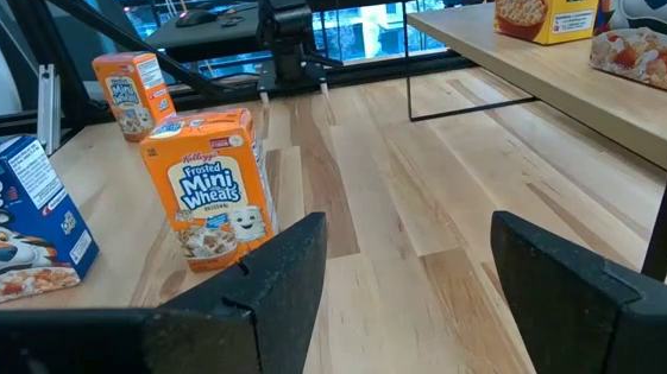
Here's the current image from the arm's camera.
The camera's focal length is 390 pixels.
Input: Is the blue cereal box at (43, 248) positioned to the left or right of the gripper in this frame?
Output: Left.
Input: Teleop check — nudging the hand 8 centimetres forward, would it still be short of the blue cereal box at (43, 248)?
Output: Yep.
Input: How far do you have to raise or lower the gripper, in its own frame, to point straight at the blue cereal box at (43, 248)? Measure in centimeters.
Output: Down 11.2 centimetres.
